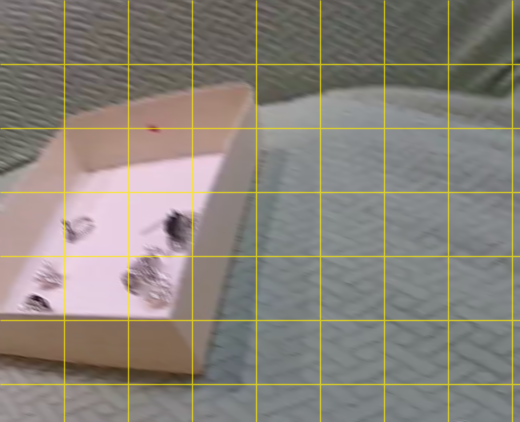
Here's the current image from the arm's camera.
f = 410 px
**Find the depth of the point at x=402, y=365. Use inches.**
6 inches

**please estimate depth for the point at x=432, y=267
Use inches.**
8 inches

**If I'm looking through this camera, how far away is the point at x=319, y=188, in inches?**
10 inches

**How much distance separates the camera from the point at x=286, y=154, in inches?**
12 inches

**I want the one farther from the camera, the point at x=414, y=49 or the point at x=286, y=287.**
the point at x=414, y=49

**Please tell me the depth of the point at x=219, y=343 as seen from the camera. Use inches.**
7 inches

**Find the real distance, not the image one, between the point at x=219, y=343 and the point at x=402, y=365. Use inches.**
3 inches

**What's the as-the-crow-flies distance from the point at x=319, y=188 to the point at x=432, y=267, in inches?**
4 inches

